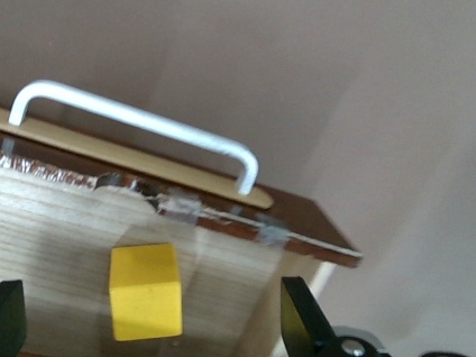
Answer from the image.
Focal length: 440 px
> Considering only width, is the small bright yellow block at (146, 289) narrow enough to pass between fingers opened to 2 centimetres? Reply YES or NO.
NO
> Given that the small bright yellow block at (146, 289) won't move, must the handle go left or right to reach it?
Right
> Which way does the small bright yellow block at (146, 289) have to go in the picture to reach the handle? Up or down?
Up
